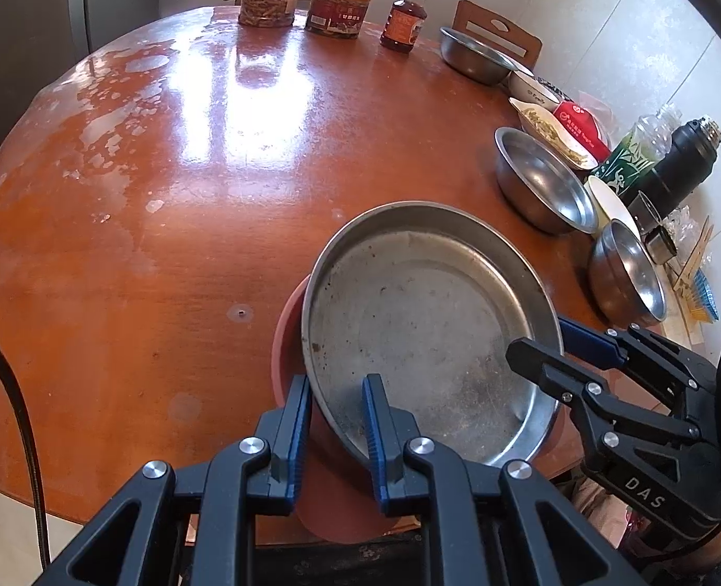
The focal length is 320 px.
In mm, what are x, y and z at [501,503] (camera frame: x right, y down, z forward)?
(36, 51, 62)

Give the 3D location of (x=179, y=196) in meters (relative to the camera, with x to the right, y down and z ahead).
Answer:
(-0.122, -0.067, 0.187)

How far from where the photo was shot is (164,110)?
0.23 meters

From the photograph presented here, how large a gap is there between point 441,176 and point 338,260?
0.18 meters

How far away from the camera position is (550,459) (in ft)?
0.59

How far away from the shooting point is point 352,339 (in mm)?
143

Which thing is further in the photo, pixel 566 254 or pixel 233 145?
pixel 566 254

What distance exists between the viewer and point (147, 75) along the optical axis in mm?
250

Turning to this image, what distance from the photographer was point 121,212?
0.551 feet

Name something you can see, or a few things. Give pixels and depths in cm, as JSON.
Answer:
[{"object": "round desk", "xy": [160, 198], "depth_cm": 18.3}, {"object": "steel plate", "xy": [427, 334], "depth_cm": 15.6}, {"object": "red bowl", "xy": [291, 349], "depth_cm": 12.6}]

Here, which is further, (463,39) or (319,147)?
(463,39)

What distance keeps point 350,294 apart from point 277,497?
0.10 meters

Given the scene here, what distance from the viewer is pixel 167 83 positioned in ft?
0.81

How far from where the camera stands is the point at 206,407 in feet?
0.45

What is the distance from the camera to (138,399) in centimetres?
12.6

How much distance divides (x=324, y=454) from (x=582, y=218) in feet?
1.15

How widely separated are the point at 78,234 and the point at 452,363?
0.25 meters
